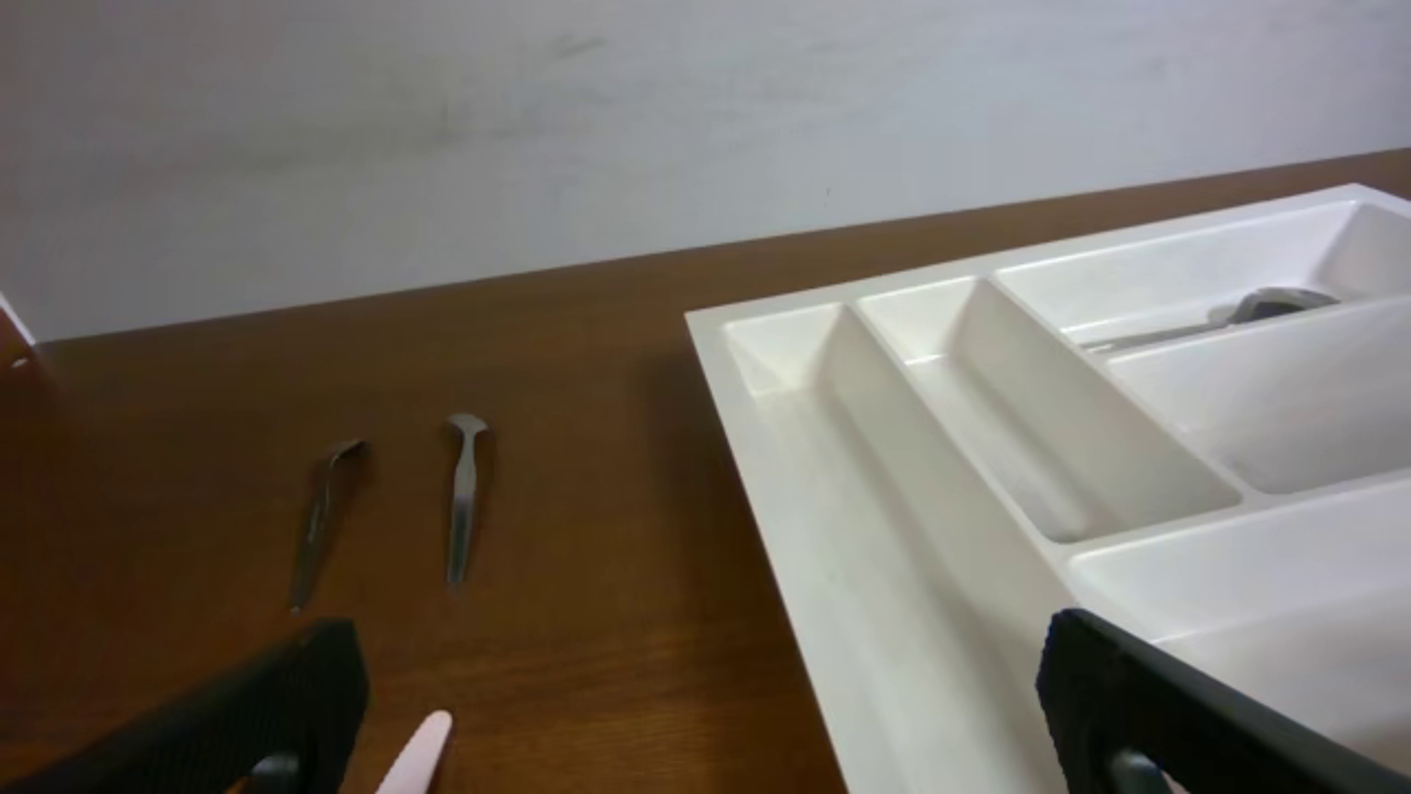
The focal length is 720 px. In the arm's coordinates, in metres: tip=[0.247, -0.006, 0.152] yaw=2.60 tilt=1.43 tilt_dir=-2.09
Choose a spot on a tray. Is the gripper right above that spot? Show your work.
Tray: at (1054, 464)
Spot straight below the gripper: below the picture
Error right in the picture ≈ 0.155 m
Error up in the picture ≈ 0.216 m
Picture right, in the arm's axes = (cos(yaw), sin(yaw)) = (cos(2.60), sin(2.60)) = (-0.857, 0.516)
Picture up, in the arm's axes = (-sin(yaw), cos(yaw)) = (-0.516, -0.857)
Move = error right × picture right + error up × picture up = 0.155 × (-0.857, 0.516) + 0.216 × (-0.516, -0.857) = (-0.244, -0.105) m
Target = tip + move = (0.247, -0.006) + (-0.244, -0.105) = (0.003, -0.111) m
Distance to move = √((-0.244)² + (-0.105)²) = 0.266 m
Lined up (within 0.02 m)? 0.266 ≥ 0.02, so no
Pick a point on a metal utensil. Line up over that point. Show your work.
Metal utensil: at (305, 561)
Spot straight below the gripper: below the picture
Error right in the picture ≈ -0.217 m
Error up in the picture ≈ 0.182 m
Picture right, in the arm's axes = (cos(yaw), sin(yaw)) = (cos(2.60), sin(2.60)) = (-0.857, 0.516)
Picture up, in the arm's axes = (-sin(yaw), cos(yaw)) = (-0.516, -0.857)
Move = error right × picture right + error up × picture up = -0.217 × (-0.857, 0.516) + 0.182 × (-0.516, -0.857) = (0.092, -0.268) m
Target = tip + move = (0.247, -0.006) + (0.092, -0.268) = (0.339, -0.274) m
Distance to move = √(0.092² + (-0.268)²) = 0.283 m
Lined up to begin with (within 0.02 m)? 0.283 ≥ 0.02, so no
